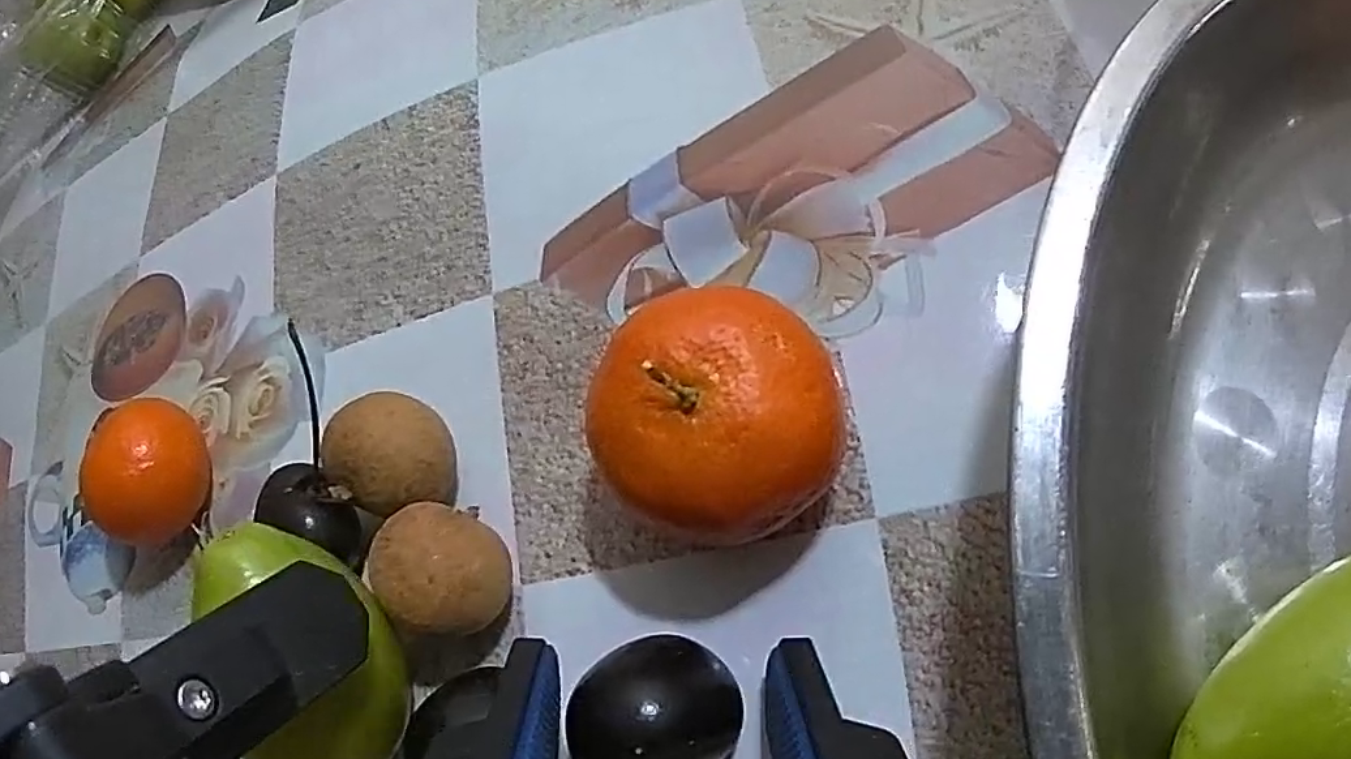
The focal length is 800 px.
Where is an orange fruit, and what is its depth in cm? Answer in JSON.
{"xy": [711, 404], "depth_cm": 10.9}
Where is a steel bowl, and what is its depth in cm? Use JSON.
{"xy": [1283, 352], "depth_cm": 11.0}
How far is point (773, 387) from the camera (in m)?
0.11
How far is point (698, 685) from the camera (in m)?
0.12
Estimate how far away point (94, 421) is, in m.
0.21
